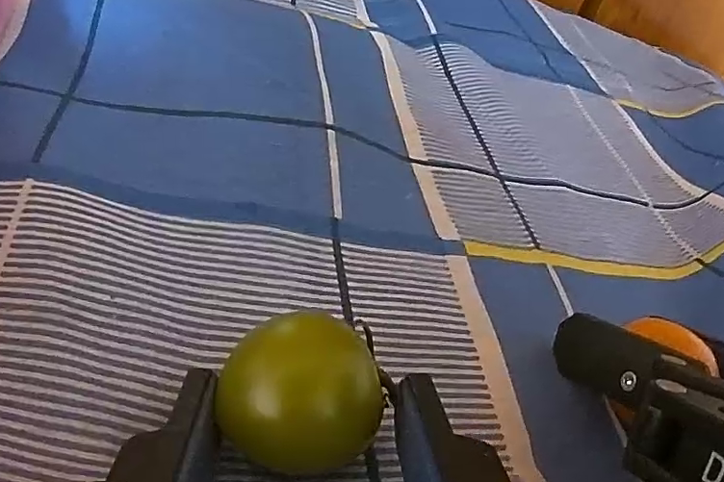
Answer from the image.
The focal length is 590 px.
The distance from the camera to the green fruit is 10.3 cm.
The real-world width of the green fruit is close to 3.2 cm.
